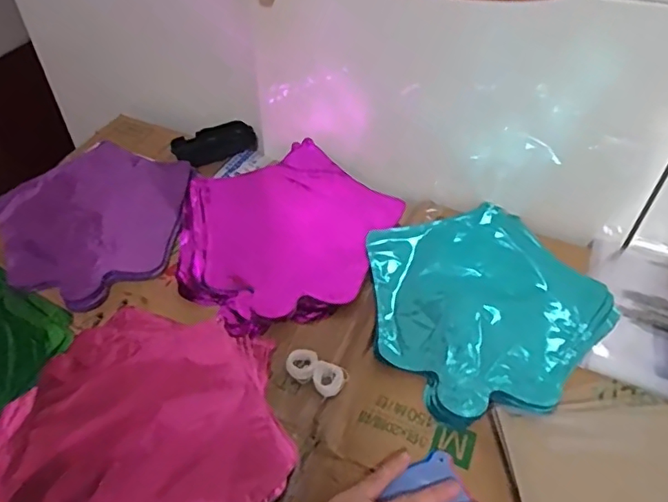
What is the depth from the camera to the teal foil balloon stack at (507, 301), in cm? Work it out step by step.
Edge pixels: (375, 313), (618, 313)
True size parallel to the image plane ≈ 24.3 cm
Apparent size = 618 - 375 = 243 px
Focal length ≈ 550 px
Depth = focal length × true size / apparent size = 550 × 24.3 / 243 = 55.0 cm
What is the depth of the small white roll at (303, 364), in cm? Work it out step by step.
Edge pixels: (301, 349), (301, 383)
True size parallel to the image plane ≈ 3.2 cm
Apparent size = 383 - 349 = 34 px
Depth = focal length × true size / apparent size = 550 × 3.2 / 34 = 51.8 cm
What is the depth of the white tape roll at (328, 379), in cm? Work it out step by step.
Edge pixels: (324, 360), (324, 398)
True size parallel to the image plane ≈ 3.4 cm
Apparent size = 398 - 360 = 38 px
Depth = focal length × true size / apparent size = 550 × 3.4 / 38 = 49.2 cm
